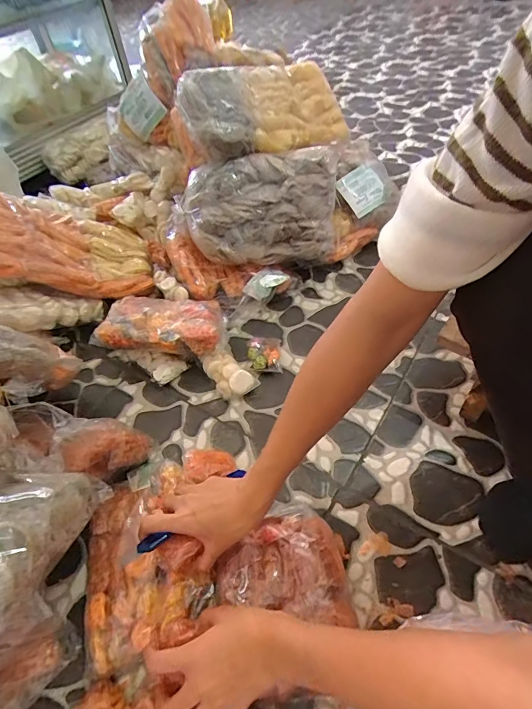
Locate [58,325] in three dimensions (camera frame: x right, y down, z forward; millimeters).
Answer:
(-356, -49, 674)

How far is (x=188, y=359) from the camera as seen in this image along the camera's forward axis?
649 mm

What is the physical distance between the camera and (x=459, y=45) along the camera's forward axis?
4.505 ft

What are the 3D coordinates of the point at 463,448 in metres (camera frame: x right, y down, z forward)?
(0.274, 0.131, 0.546)

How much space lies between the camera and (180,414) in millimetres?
618

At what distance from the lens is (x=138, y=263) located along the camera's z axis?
0.763 m

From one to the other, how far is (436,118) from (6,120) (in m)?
1.103

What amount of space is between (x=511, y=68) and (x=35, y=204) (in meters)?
0.762

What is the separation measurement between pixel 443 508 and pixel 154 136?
32.72 inches

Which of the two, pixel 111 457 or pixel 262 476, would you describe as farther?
pixel 111 457

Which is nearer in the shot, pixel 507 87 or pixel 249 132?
pixel 507 87

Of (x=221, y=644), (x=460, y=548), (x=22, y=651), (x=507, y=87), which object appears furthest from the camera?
(x=460, y=548)

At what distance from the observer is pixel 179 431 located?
0.596 meters

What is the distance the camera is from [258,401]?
0.620 m

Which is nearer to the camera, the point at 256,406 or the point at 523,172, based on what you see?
the point at 523,172

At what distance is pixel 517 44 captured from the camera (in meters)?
0.191

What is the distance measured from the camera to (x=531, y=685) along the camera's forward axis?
18.5 centimetres

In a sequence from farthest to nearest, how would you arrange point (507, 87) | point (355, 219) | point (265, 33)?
point (265, 33) > point (355, 219) > point (507, 87)

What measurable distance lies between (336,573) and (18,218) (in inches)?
28.41

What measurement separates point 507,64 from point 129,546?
532 mm

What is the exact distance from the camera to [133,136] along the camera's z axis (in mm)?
822

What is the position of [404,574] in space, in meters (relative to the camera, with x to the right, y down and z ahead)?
(0.160, 0.254, 0.454)

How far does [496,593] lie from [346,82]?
55.77 inches
